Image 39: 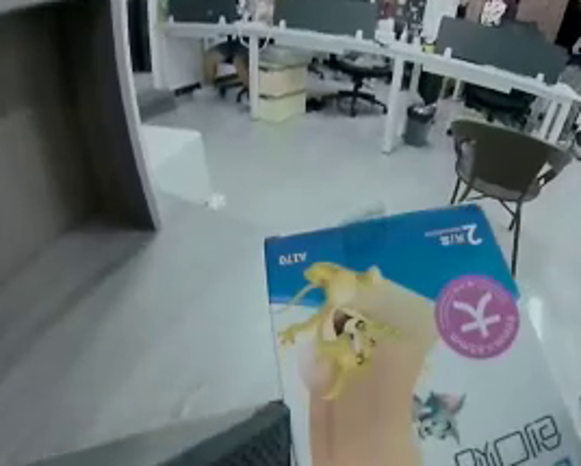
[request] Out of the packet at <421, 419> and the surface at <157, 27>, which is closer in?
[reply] Looking at the packet at <421, 419> and the surface at <157, 27>, what sits nearer the lens is the packet at <421, 419>.
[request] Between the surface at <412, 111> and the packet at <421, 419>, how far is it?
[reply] The packet at <421, 419> and the surface at <412, 111> sit about 2.72 meters from each other.
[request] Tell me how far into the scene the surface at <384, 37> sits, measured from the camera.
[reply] The surface at <384, 37> lies at roughly 2.01 meters from the camera.
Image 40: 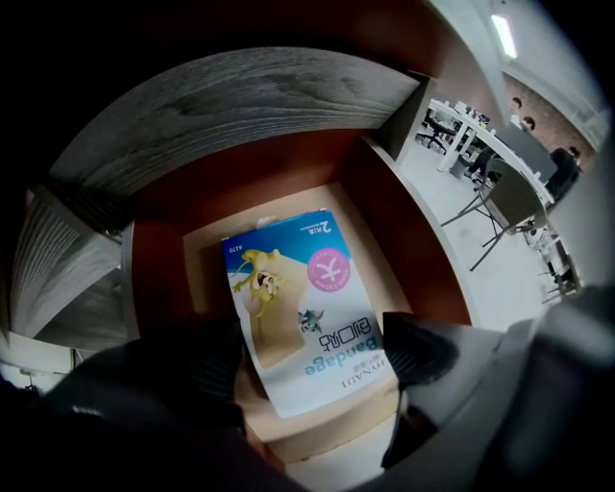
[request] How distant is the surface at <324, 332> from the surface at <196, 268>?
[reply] A straight line from the surface at <196, 268> to the surface at <324, 332> would be 0.12 meters long.
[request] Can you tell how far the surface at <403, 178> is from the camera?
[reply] Seen from the camera, the surface at <403, 178> lies at a depth of 0.10 meters.
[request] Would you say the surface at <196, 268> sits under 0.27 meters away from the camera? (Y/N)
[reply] Y
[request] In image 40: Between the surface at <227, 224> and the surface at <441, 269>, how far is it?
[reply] In the real scene, the surface at <441, 269> and the surface at <227, 224> are separated by 0.19 meters, point to point.
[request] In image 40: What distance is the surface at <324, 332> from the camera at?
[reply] Measured from the camera, the surface at <324, 332> is 0.08 meters away.
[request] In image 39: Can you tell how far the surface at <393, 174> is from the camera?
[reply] The image puts the surface at <393, 174> at a depth of 2.14 meters.
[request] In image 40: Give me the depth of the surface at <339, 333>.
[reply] Relative to the camera, the surface at <339, 333> sits at a depth of 0.08 meters.
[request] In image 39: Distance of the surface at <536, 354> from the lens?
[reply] The surface at <536, 354> sits 0.07 meters from the camera.
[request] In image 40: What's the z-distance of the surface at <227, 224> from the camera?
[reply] Along the camera's viewing axis, the surface at <227, 224> is 0.13 meters out.
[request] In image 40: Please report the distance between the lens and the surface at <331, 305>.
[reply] The image puts the surface at <331, 305> at a depth of 0.09 meters.
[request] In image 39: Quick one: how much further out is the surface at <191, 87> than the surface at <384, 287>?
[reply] Subtracting the depth of the surface at <384, 287> from that of the surface at <191, 87> gives 3.61 meters.
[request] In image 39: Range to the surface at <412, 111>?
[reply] Seen from the camera, the surface at <412, 111> lies at a depth of 2.42 meters.
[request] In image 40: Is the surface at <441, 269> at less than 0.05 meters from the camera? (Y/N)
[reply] N
